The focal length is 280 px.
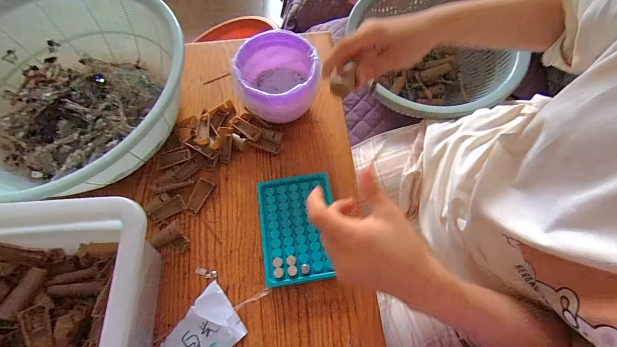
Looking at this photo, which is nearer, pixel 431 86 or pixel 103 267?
pixel 103 267

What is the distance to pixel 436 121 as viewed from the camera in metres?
0.427

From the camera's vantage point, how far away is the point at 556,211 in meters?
0.237

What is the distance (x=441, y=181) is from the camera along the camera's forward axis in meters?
0.385

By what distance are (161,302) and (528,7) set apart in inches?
20.81

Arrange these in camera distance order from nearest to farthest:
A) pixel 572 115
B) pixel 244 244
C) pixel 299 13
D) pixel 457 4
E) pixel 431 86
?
pixel 572 115, pixel 457 4, pixel 244 244, pixel 431 86, pixel 299 13

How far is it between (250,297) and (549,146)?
1.117 feet

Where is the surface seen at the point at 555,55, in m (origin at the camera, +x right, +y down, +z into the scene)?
(0.290, -0.138, 0.335)

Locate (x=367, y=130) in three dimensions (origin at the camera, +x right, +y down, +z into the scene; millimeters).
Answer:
(116, -85, 563)

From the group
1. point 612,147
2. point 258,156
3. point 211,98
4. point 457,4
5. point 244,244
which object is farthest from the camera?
point 211,98

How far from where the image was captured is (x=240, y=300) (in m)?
0.340

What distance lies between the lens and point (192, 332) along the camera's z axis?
1.066 ft

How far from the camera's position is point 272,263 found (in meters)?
0.341

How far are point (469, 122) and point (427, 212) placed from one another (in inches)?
5.46

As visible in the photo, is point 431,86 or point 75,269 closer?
point 75,269

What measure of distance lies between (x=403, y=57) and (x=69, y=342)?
440 millimetres

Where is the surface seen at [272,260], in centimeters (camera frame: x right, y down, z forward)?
(-4.4, 10.5, 34.3)

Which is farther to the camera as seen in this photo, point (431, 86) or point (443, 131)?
point (431, 86)

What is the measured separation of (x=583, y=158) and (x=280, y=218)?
29.6cm

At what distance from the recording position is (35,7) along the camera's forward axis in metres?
0.409

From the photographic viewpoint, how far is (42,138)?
409 mm

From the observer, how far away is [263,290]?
0.346 metres

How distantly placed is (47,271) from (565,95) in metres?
0.525
